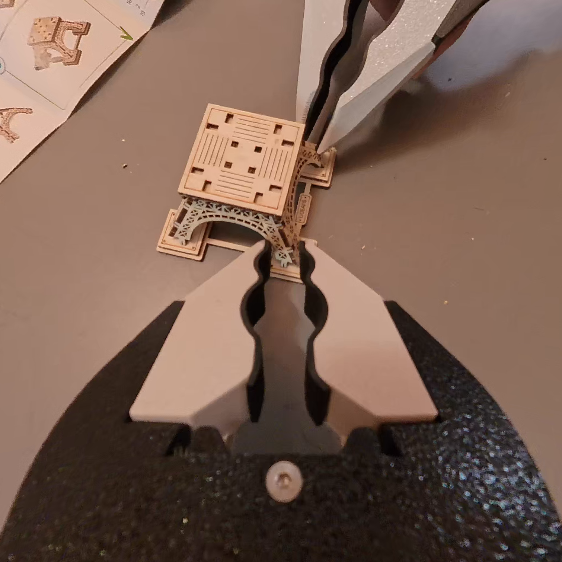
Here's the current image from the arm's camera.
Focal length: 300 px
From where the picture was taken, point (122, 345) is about 15.4 centimeters away.
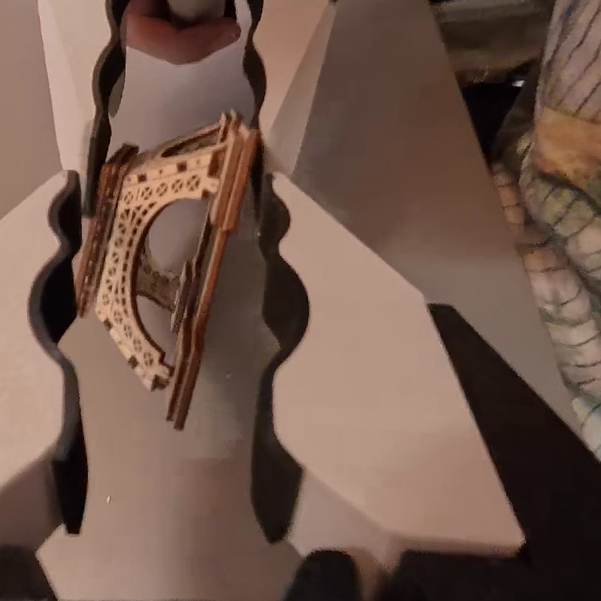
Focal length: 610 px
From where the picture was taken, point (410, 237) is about 26.5 centimeters away.
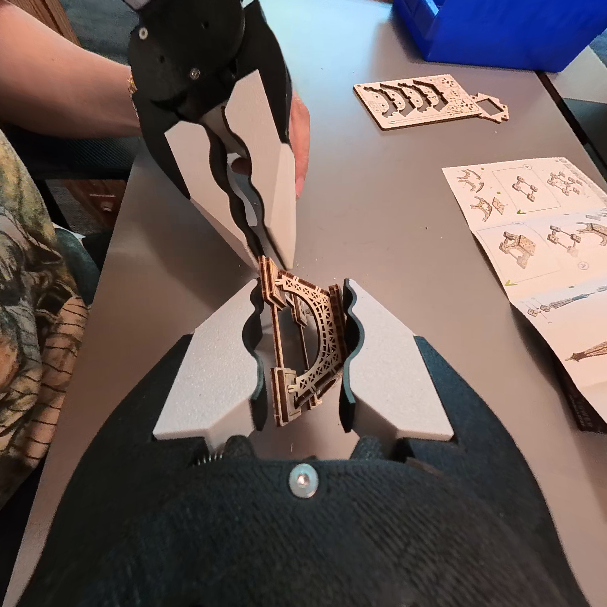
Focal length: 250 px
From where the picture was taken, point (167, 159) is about 14.9 centimeters away.
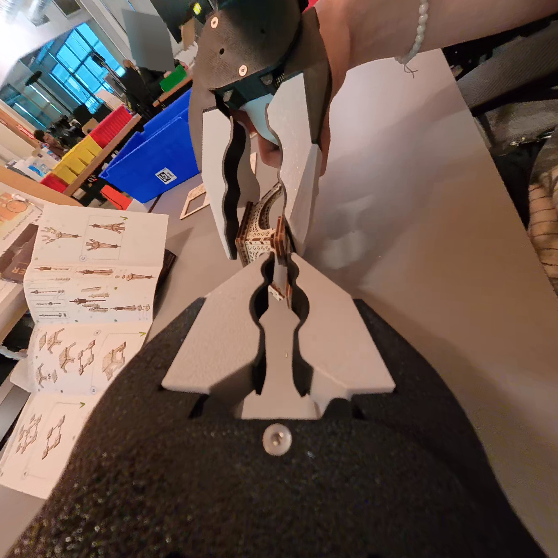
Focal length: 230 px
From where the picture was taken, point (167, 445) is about 4.9 centimeters away.
